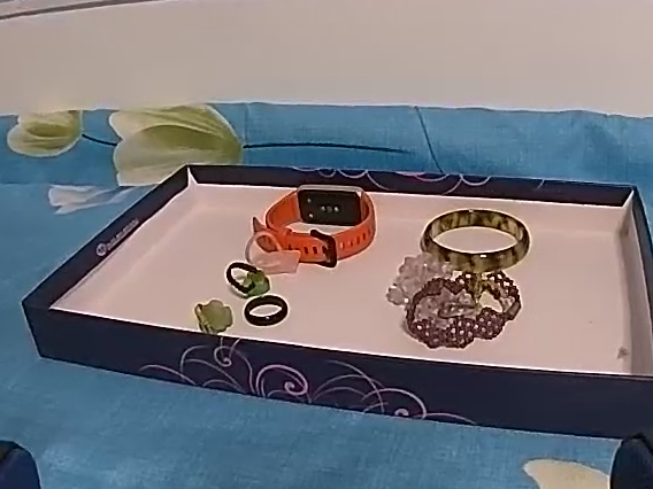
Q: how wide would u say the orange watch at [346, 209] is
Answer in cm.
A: 7.2
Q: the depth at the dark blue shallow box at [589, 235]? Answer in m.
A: 0.403
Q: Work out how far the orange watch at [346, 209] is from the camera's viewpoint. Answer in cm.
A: 43.5
